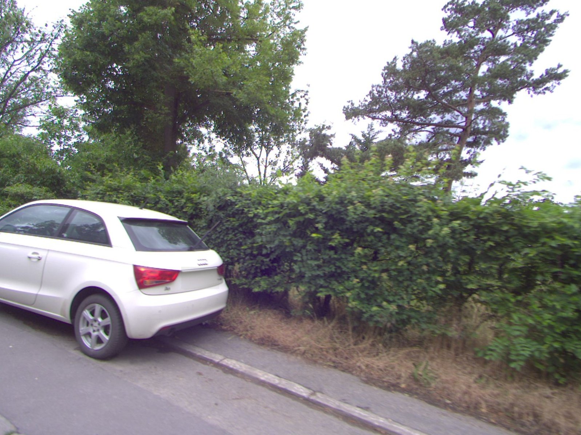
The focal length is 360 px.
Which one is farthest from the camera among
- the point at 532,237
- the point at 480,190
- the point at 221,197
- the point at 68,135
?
the point at 68,135

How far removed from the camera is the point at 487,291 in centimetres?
359

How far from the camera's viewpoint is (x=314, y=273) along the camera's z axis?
4.19 meters

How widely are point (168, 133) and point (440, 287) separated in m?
8.26

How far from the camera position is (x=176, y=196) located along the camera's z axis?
18.5ft

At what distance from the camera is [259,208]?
465 centimetres

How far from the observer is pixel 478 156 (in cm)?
387

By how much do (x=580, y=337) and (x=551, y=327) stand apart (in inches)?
8.8

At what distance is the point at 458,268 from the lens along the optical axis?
12.0 feet

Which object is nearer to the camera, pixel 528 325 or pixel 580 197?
pixel 528 325

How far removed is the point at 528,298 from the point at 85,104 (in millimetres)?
9538

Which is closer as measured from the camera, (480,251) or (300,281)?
(480,251)

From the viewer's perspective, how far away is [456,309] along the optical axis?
152 inches

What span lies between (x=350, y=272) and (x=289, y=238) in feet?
2.79

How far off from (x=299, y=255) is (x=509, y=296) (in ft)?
7.95

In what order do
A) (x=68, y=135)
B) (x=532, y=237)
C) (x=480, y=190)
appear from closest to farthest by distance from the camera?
(x=532, y=237), (x=480, y=190), (x=68, y=135)

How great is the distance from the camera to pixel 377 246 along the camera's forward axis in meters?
4.05

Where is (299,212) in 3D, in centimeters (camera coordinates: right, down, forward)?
(11, -6, 445)

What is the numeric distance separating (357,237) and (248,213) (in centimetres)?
155

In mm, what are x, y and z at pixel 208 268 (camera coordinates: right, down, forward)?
(-915, 548, 3987)

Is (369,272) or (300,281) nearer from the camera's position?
(369,272)

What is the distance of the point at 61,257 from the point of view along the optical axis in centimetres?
349

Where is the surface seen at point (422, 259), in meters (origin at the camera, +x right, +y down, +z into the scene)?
(1.39, 0.42, 3.80)
